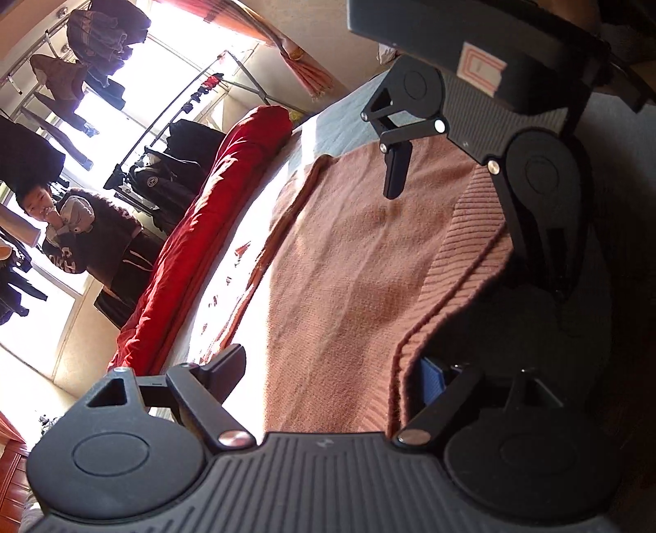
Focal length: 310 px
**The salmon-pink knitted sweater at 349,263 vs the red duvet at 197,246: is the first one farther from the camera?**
no

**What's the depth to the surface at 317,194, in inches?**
17.6

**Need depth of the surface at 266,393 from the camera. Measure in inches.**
11.3

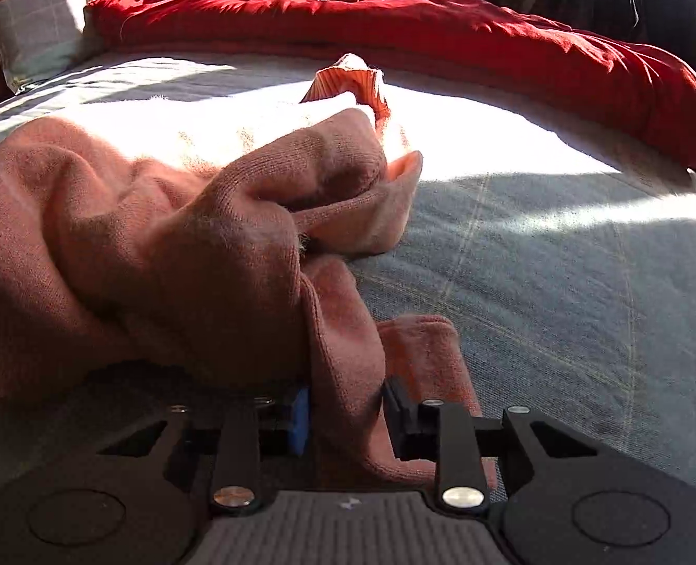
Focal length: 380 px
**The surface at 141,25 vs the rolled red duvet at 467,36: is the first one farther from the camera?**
yes

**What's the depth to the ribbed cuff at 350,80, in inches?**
14.6

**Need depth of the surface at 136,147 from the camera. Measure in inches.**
9.4

